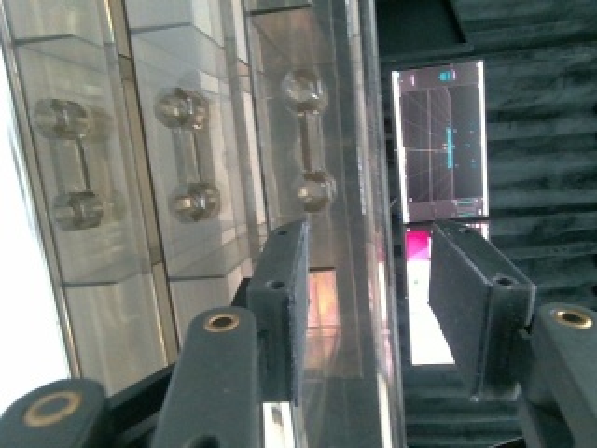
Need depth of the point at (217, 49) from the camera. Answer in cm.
11.3
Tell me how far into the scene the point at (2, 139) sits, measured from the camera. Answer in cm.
12.2
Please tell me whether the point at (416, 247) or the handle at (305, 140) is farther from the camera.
point at (416, 247)
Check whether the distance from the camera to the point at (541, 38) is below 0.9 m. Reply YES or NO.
NO.
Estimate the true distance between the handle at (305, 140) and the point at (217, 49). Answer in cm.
4.2
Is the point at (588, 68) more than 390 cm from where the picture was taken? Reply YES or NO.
NO.
